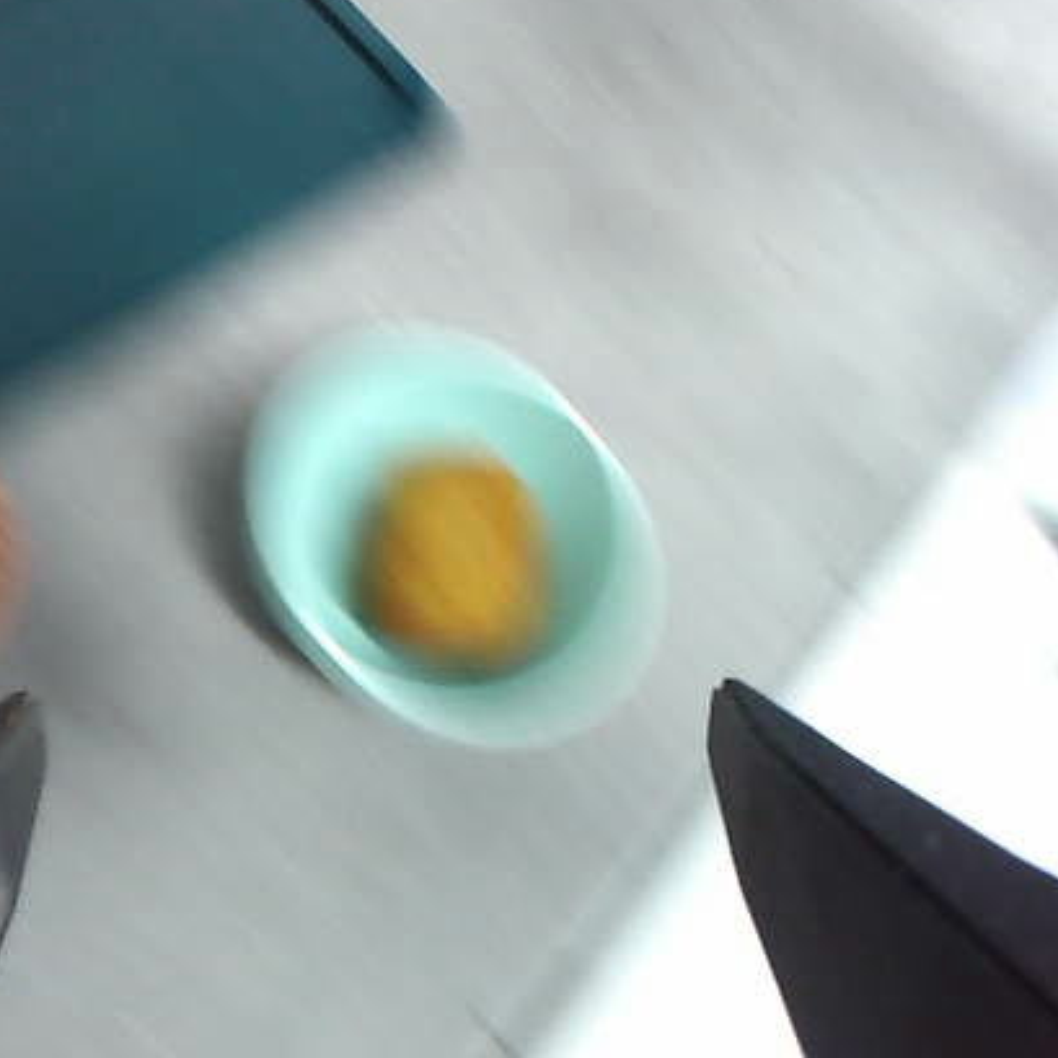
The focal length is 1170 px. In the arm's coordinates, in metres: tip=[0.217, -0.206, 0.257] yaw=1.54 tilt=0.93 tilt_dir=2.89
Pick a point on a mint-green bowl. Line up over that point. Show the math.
Mint-green bowl: at (381, 397)
Going straight down, the gripper lands at: (142, 981)
Error right in the picture ≈ 0.060 m
Error up in the picture ≈ 0.183 m
Picture right, in the arm's axes = (cos(yaw), sin(yaw)) = (cos(1.54), sin(1.54)) = (0.031, 1.000)
Picture up, in the arm's axes = (-sin(yaw), cos(yaw)) = (-1.000, 0.031)
Move = error right × picture right + error up × picture up = 0.060 × (0.031, 1.000) + 0.183 × (-1.000, 0.031) = (-0.181, 0.066) m
Target = tip + move = (0.217, -0.206) + (-0.181, 0.066) = (0.036, -0.140) m
Distance to move = √((-0.181)² + 0.066²) = 0.193 m
Lined up before moving (within 0.02 m)? 0.193 ≥ 0.02, so no
